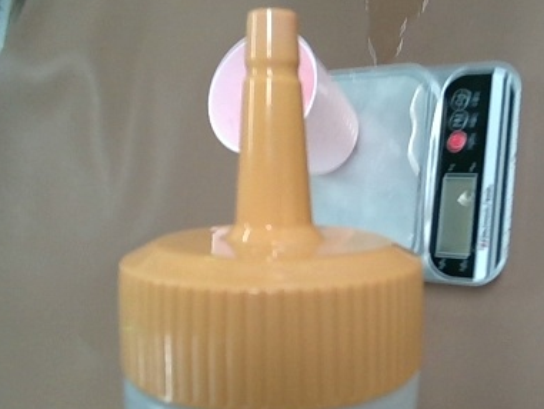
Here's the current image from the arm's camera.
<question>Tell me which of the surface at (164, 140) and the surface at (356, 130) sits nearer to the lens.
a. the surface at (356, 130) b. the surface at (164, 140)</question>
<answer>a</answer>
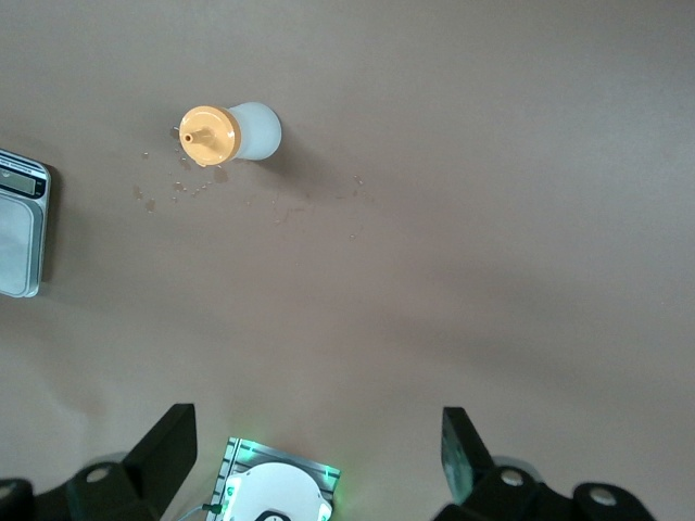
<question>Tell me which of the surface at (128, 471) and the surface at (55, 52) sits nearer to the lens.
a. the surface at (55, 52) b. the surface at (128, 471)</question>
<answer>b</answer>
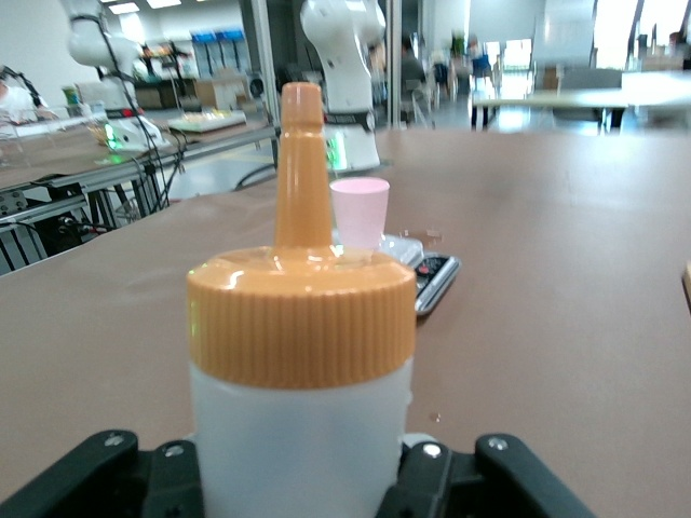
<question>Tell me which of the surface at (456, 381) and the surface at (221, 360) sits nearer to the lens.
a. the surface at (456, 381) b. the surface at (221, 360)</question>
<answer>b</answer>
